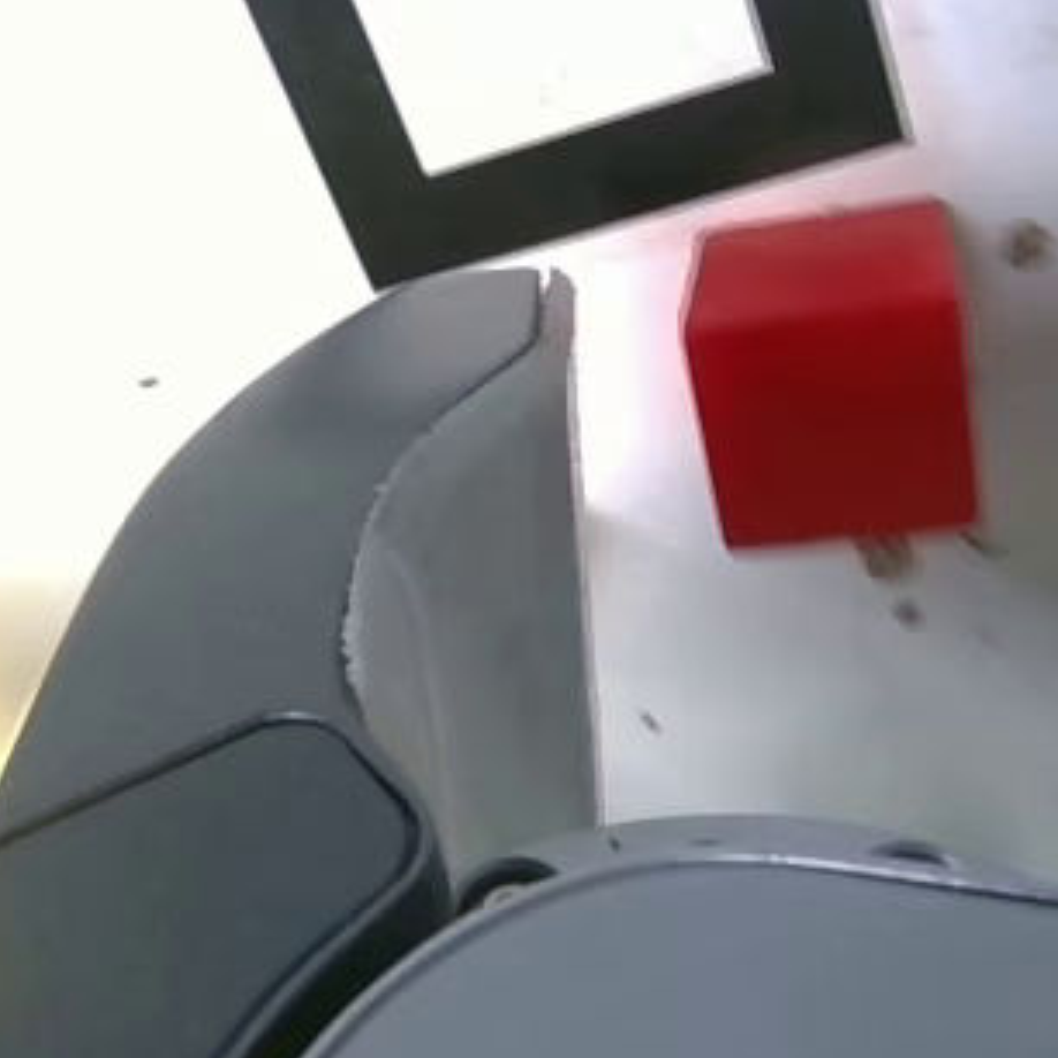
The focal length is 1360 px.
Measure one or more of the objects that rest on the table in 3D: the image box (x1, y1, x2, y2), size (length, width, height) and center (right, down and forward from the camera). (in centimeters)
1. red cube: [685, 201, 978, 546], [4.2, 3.9, 4.0], [4.9, -2.6, 21.4] cm

